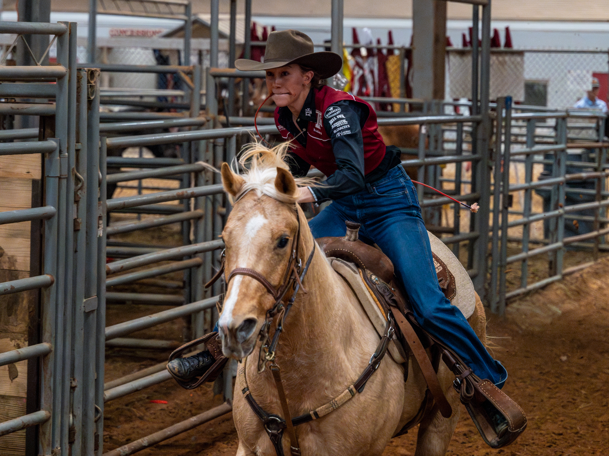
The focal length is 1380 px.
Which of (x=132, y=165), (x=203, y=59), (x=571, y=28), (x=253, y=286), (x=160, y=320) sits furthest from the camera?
(x=571, y=28)

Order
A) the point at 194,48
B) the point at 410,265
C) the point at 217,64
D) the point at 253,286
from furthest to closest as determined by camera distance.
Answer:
the point at 194,48
the point at 217,64
the point at 410,265
the point at 253,286

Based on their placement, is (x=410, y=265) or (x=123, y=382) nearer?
(x=410, y=265)

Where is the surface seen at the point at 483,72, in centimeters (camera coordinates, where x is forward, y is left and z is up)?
(1353, -176, 153)

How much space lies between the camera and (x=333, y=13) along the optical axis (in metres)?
9.95

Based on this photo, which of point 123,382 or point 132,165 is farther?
point 132,165

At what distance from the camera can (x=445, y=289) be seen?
646cm

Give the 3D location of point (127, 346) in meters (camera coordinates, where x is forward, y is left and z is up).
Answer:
(11.21, 1.43, -0.96)

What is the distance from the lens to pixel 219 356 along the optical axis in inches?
225

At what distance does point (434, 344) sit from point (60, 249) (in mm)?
1735

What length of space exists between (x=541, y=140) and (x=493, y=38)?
205 centimetres

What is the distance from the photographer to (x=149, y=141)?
7565 millimetres

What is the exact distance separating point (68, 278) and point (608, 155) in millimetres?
14635

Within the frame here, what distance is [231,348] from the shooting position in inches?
153

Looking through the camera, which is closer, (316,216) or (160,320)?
(316,216)

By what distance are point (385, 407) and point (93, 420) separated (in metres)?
2.02

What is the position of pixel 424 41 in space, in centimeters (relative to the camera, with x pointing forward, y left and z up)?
(1838, -159, 248)

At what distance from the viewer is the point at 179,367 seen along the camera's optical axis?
5645 mm

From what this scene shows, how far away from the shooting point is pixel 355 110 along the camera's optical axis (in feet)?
18.1

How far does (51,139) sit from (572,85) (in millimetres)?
29455

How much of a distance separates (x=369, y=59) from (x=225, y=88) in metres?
3.12

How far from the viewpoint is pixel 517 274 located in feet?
56.4

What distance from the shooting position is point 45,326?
6318mm
